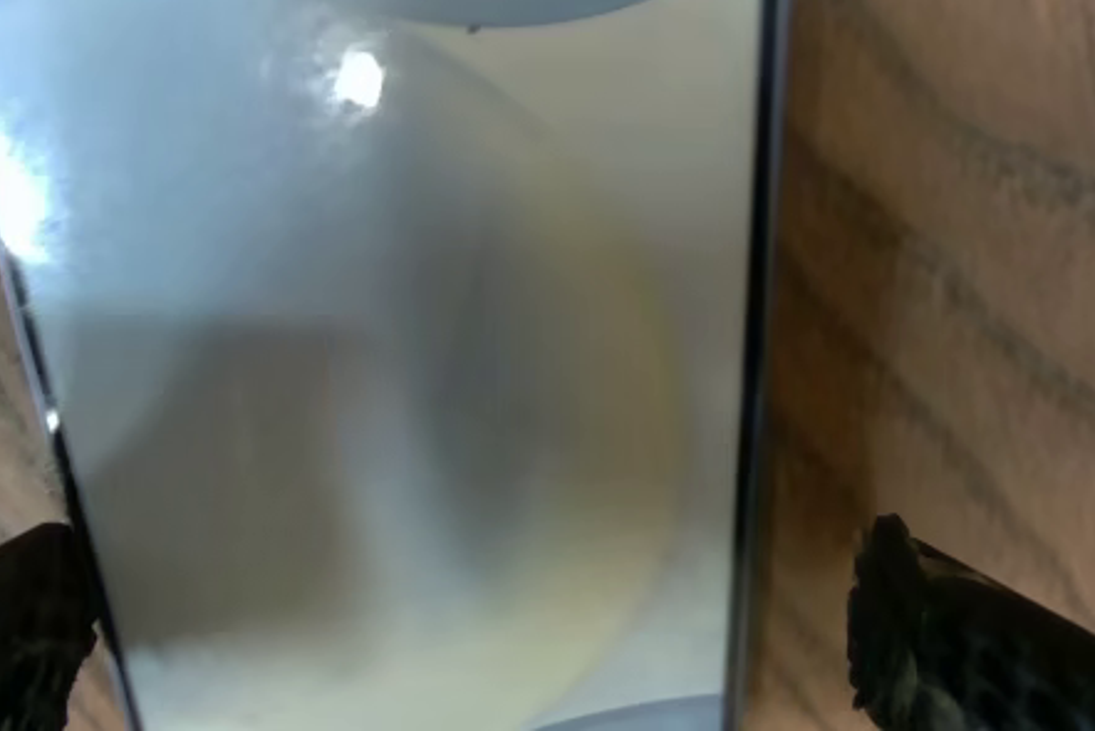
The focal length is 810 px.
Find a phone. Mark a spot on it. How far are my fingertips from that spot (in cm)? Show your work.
Where the fingertips would meet: at (475, 571), depth: about 9.5 cm
Phone: at (367, 73), depth: about 7.8 cm
Ahead = object depth - fingertip depth = 7.8 - 9.5 = -1.7 cm
Right of the fingertips: about -1.0 cm
Down from the fingertips: about -5.4 cm
Total distance = sqrt(ahead^2 + right^2 + down^2) = sqrt((-1.7)^2 + (-1.0)^2 + (-5.4)^2) = 5.7 cm
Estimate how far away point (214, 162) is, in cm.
8.1
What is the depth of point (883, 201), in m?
0.089
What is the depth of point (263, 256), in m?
0.084
